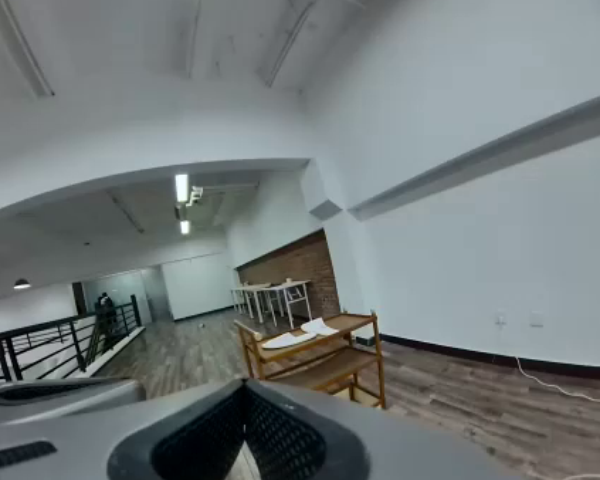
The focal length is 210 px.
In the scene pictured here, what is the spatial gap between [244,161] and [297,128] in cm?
80.3

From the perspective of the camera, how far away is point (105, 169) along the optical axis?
4.496 ft

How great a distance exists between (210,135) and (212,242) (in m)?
4.579

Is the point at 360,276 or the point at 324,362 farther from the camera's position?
the point at 360,276

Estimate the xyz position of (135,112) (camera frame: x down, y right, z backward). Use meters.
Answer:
(-1.323, -1.483, -1.589)

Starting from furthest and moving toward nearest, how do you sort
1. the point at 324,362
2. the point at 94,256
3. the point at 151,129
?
the point at 94,256
the point at 151,129
the point at 324,362

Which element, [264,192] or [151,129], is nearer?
[151,129]

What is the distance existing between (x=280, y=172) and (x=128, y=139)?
233.6 cm

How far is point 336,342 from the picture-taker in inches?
96.44

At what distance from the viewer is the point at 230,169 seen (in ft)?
7.026

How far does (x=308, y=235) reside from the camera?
3.173 m

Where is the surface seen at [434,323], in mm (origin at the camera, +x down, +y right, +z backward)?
(676, 1228, -1755)

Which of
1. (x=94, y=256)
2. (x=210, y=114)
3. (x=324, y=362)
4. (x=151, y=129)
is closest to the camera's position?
(x=324, y=362)

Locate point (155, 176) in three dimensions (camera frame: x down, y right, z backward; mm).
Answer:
(-650, -1312, -1717)

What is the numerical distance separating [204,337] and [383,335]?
3.308 m

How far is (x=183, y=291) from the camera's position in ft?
17.427

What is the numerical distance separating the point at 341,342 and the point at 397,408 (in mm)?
1319

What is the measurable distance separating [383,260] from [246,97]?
89.77 inches

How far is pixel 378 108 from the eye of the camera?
180.6 cm

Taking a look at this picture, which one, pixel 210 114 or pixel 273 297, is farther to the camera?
pixel 273 297

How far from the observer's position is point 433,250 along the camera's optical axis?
176.1 centimetres

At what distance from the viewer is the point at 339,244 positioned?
2.477 m

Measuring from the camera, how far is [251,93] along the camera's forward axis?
7.408 feet
